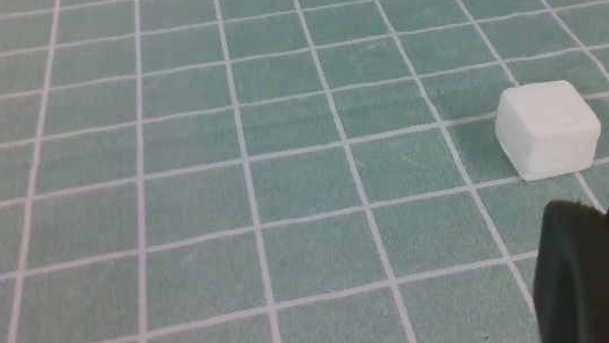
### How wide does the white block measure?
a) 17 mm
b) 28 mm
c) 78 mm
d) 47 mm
d

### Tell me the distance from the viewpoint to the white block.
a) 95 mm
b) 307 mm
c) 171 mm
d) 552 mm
b

